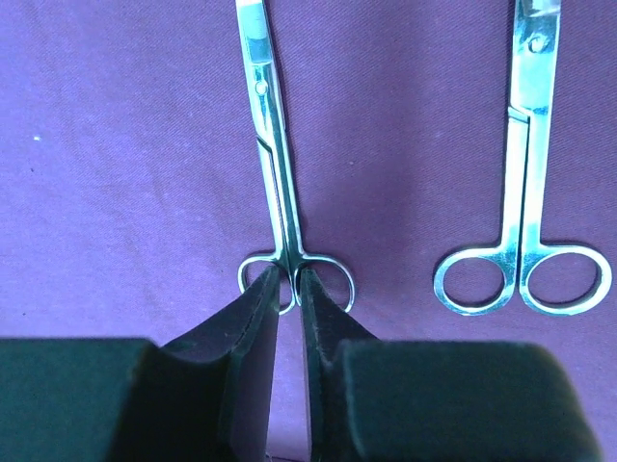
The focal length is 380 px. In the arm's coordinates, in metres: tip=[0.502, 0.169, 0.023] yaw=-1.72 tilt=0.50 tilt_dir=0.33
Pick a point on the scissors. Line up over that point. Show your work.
Scissors: at (536, 16)
Going straight down, the gripper lands at: (289, 277)
Error right in the image ≈ 0.067 m
Error up in the image ≈ 0.090 m
Image right, in the arm's axes = (cos(yaw), sin(yaw)) = (cos(-1.72), sin(-1.72)) = (-0.149, -0.989)
Image up, in the arm's axes = (-sin(yaw), cos(yaw)) = (0.989, -0.149)
Move = error right × image right + error up × image up = 0.067 × (-0.149, -0.989) + 0.090 × (0.989, -0.149) = (0.079, -0.080) m
New position = tip + move = (0.502, 0.169) + (0.079, -0.080) = (0.581, 0.089) m
Distance to move = √(0.079² + (-0.080)²) = 0.112 m
Already lined up (within 0.02 m)? 0.112 ≥ 0.02, so no
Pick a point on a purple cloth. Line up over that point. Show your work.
Purple cloth: at (133, 211)
Going straight down, the gripper lands at: (289, 277)
Error right in the image ≈ -0.067 m
Error up in the image ≈ 0.022 m
Image right, in the arm's axes = (cos(yaw), sin(yaw)) = (cos(-1.72), sin(-1.72)) = (-0.149, -0.989)
Image up, in the arm's axes = (-sin(yaw), cos(yaw)) = (0.989, -0.149)
Move = error right × image right + error up × image up = -0.067 × (-0.149, -0.989) + 0.022 × (0.989, -0.149) = (0.032, 0.063) m
New position = tip + move = (0.502, 0.169) + (0.032, 0.063) = (0.534, 0.232) m
Distance to move = √(0.032² + 0.063²) = 0.071 m
Already lined up (within 0.02 m)? 0.071 ≥ 0.02, so no
